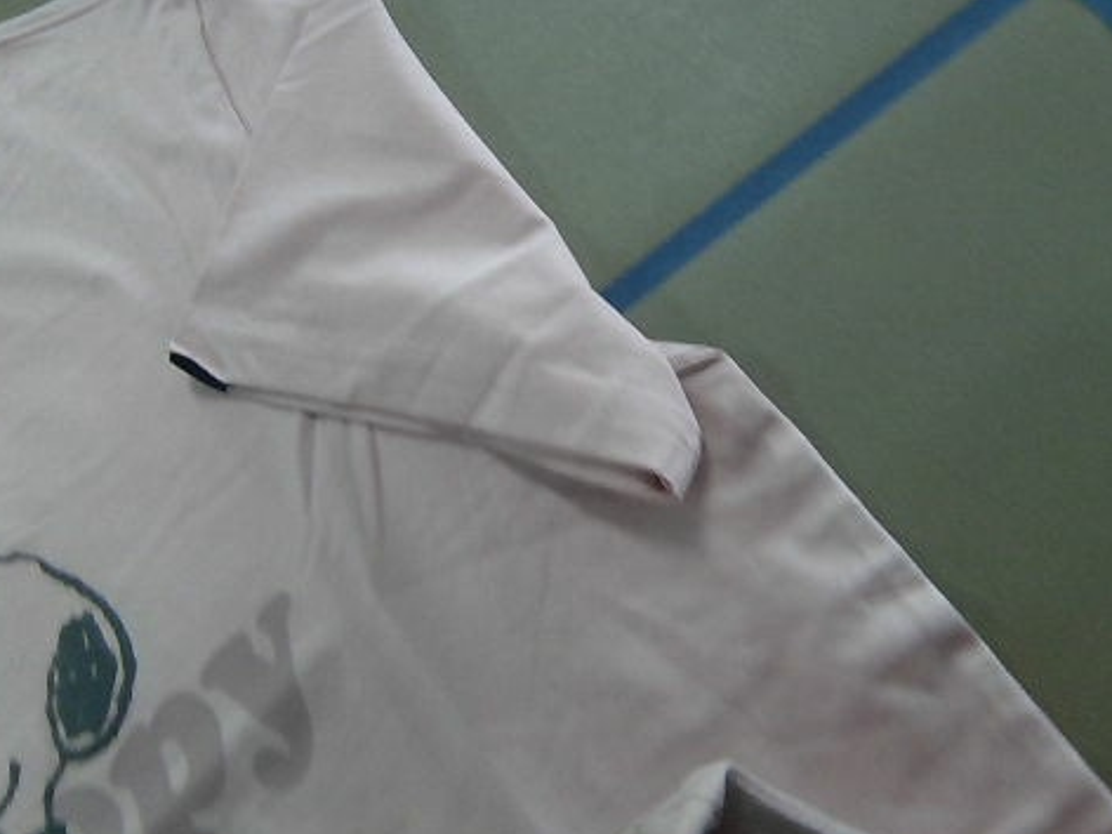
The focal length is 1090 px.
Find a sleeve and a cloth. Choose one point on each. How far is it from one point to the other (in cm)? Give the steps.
Sleeve: at (387, 283), depth ≈ 33.3 cm
Cloth: at (375, 601), depth ≈ 30.8 cm
Difference in the image plane ≈ 9.1 cm
Depth difference = 33.3 − 30.8 = 2.5 cm
Total distance = √(difference in the image plane² + depth difference²) = √(9.1² + 2.5²) = 9.4 cm
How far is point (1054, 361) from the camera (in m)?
0.276
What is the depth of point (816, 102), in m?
0.317
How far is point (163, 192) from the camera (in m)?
0.373
